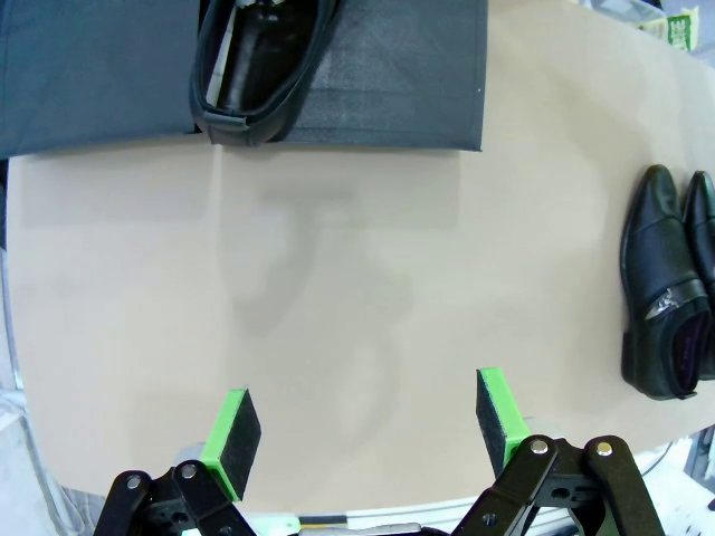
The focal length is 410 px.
Question: Can you tell how far the stand at [392, 79] is from the camera?
[a] 11.3 inches [b] 17.1 inches
Answer: a

Question: Can you tell how far the spot at pixel [402, 399] is from the camera?
[a] 15.4 inches [b] 29.9 inches
Answer: a

Question: Can you tell how far the spot at pixel [547, 143] is from the camera?
[a] 3.3 inches [b] 15.0 inches [c] 5.4 inches [d] 9.0 inches
Answer: b

Question: Can you tell how far the spot at pixel [679, 324] is from the camera?
[a] 13.0 inches [b] 25.8 inches
Answer: a

